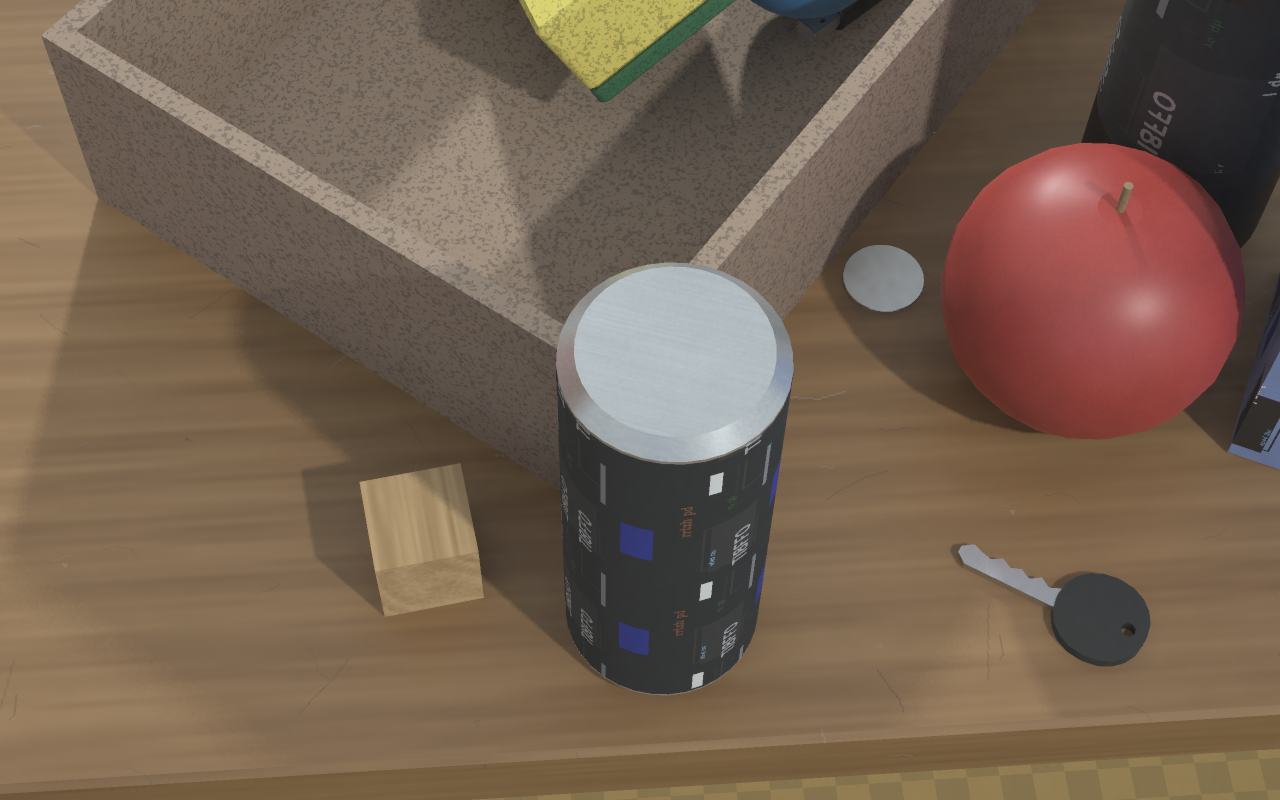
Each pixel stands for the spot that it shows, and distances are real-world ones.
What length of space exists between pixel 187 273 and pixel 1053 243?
26.2 centimetres

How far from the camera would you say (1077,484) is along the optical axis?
58.4cm

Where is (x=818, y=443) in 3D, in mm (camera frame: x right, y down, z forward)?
(52, 13, 590)

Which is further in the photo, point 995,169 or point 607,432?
point 995,169

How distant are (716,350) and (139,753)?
8.04 inches

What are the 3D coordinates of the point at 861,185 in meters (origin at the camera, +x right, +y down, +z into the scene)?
(0.067, -0.065, 0.609)

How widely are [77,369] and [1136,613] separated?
1.033 feet

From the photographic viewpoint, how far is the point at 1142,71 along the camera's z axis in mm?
570

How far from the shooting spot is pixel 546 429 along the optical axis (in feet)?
1.825

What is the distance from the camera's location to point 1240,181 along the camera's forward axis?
589mm

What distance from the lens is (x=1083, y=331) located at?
1.753 feet

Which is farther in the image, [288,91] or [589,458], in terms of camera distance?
[288,91]

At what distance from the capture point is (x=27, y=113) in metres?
0.651

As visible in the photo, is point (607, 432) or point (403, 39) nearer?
point (607, 432)

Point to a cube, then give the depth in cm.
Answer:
[422, 539], 54.0 cm

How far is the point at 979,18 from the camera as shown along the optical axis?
626 millimetres

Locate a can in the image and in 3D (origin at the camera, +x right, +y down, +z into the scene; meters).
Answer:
(668,471), at (0.006, 0.016, 0.440)

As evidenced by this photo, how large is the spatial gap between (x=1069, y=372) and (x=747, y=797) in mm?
843

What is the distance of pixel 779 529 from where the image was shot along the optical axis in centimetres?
57.5
